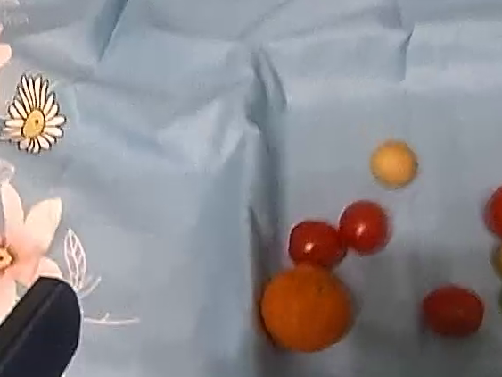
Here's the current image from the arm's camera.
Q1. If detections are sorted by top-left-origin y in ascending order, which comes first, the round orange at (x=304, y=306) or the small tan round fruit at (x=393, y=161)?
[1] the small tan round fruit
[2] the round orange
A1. [1]

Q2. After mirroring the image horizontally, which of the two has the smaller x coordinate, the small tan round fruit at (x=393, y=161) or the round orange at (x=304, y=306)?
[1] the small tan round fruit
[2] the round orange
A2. [1]

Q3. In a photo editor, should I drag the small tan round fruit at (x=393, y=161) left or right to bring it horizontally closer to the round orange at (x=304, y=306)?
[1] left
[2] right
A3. [1]

